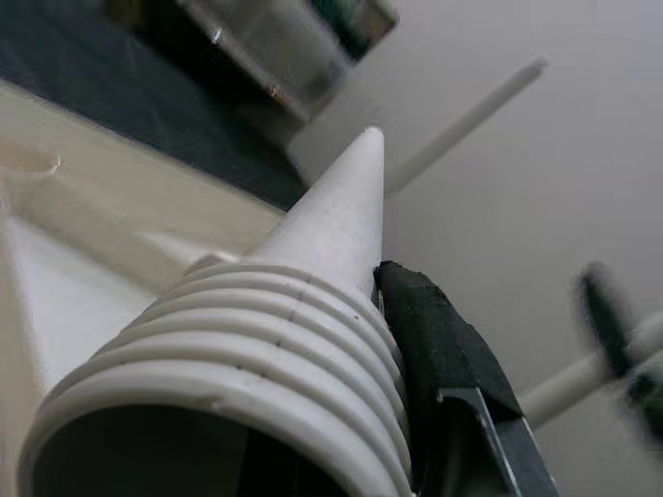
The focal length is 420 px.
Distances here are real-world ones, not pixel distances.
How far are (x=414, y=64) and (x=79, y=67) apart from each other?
25.47 inches

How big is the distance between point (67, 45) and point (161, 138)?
0.416 ft

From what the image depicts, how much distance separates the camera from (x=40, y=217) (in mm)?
244

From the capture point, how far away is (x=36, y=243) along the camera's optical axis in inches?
9.07

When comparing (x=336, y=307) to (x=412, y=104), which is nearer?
(x=336, y=307)

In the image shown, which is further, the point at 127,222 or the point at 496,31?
the point at 496,31

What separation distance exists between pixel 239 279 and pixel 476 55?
903 mm

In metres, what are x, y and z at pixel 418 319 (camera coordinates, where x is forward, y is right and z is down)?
(0.069, 0.014, 0.012)

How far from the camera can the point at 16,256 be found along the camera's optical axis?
0.702 feet

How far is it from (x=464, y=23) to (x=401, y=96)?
187mm

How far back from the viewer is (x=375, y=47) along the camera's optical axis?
907mm

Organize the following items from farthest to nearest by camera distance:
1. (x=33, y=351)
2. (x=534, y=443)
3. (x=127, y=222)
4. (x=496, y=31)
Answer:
(x=496, y=31), (x=127, y=222), (x=33, y=351), (x=534, y=443)

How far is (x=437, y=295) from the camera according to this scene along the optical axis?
76 mm

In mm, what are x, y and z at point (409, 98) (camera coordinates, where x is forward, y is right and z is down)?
(862, 159, -308)

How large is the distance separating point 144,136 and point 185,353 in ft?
1.43

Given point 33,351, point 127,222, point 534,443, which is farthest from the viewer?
point 127,222

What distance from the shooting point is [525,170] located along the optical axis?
801 millimetres

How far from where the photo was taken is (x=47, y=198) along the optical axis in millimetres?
257

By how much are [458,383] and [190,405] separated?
35mm

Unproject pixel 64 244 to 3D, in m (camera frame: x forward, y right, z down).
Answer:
(0.245, -0.156, -0.002)

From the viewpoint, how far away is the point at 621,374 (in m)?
0.26

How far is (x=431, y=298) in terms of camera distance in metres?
0.07

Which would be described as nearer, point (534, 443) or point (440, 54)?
point (534, 443)
